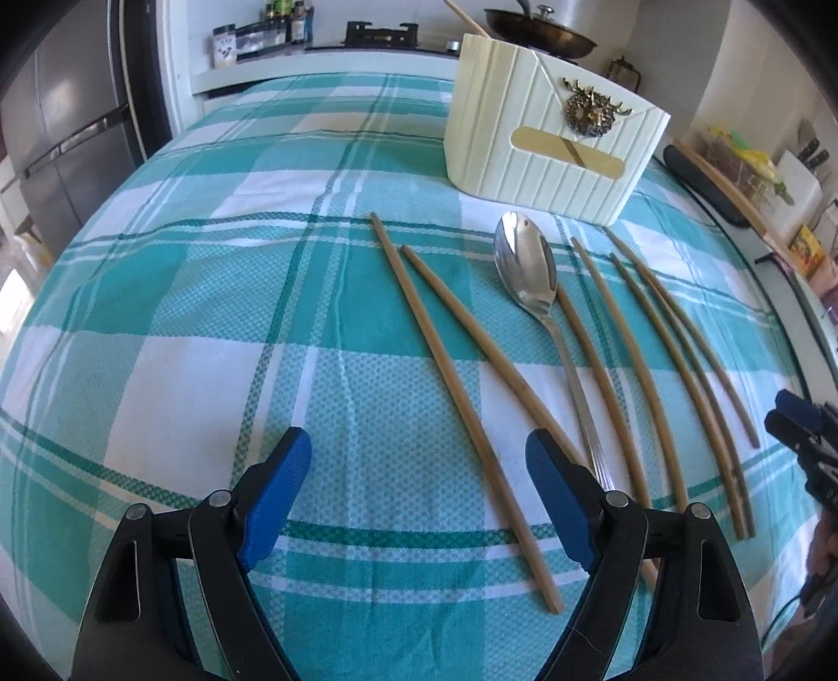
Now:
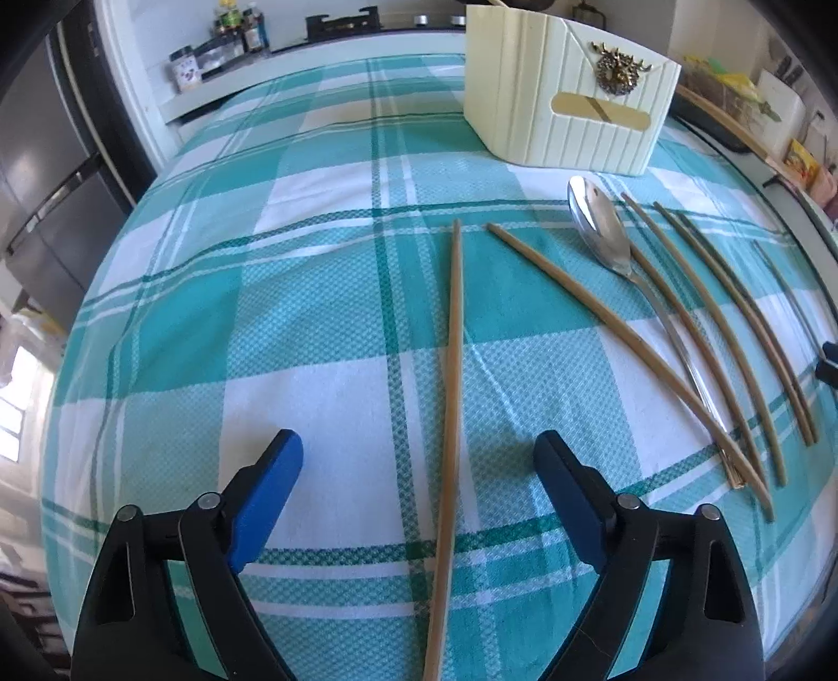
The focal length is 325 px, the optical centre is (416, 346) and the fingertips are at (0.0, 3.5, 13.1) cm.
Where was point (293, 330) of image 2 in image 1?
[205, 306]
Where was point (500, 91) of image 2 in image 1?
[464, 118]
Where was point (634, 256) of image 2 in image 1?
[559, 301]
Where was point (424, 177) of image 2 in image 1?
[370, 193]
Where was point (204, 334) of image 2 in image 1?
[143, 294]
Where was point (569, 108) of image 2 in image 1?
[531, 144]
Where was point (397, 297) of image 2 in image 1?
[293, 296]
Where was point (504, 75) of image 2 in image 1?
[470, 102]
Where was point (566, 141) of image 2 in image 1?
[525, 178]
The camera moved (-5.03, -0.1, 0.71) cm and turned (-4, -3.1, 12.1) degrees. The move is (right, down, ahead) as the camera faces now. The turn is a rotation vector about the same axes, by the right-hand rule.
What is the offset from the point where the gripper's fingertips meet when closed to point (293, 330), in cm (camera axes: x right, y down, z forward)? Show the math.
In image 1: (205, 306)
Lens distortion: too large to triangulate
Depth: about 14.3 cm
Right of the camera: about -5.7 cm
Down from the camera: about -0.7 cm
From the fingertips = (right, down, depth) - fingertips = (-5.7, -0.7, 14.3) - (0.0, 3.5, 13.1) = (-5.7, -4.2, 1.2) cm
Between the fingers? no
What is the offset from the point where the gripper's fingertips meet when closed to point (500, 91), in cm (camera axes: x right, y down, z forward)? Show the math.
In image 1: (464, 118)
Lens distortion: too large to triangulate
Depth: about 17.0 cm
Right of the camera: about 5.9 cm
Down from the camera: about -18.0 cm
From the fingertips = (right, down, depth) - fingertips = (5.9, -18.0, 17.0) - (0.0, 3.5, 13.1) = (5.9, -21.5, 3.9) cm
Between the fingers? no
